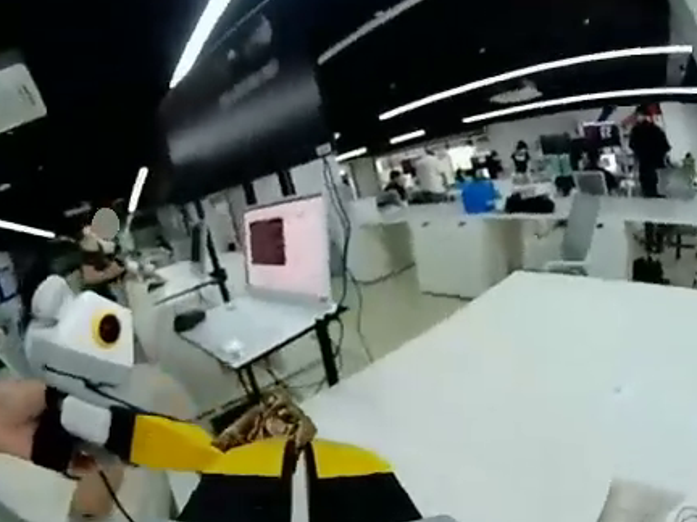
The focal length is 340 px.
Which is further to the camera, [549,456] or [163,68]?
[163,68]

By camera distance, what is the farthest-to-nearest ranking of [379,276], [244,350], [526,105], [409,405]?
[526,105] > [379,276] > [244,350] > [409,405]

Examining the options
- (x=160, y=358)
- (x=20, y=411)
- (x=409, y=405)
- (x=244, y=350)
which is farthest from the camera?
(x=160, y=358)

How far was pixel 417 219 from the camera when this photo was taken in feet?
10.46

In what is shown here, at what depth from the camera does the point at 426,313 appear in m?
2.82

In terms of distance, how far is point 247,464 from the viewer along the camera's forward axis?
0.260 ft

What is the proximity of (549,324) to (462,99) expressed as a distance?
17.236 feet

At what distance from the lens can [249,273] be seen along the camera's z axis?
926 millimetres

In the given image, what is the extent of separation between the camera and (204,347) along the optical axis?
648mm

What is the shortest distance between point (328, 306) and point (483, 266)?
2205 mm

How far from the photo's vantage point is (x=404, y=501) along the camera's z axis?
0.07m

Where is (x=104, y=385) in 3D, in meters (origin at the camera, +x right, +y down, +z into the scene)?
(-0.176, 0.090, 0.190)

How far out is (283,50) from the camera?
0.53 meters

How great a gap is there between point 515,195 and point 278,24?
2486 mm

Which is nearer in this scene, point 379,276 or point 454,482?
point 454,482

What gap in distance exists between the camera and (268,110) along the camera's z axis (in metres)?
0.59

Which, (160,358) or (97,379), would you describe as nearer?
(97,379)

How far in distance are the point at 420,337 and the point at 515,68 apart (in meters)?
4.85

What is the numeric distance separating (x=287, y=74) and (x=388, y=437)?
62.9 centimetres

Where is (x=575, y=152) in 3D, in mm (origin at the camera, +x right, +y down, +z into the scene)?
(3377, -1639, 4051)

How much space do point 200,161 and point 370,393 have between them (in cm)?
68.6

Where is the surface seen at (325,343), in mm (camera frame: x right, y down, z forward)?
(-62, 225, 910)

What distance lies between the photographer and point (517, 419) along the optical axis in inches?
17.44
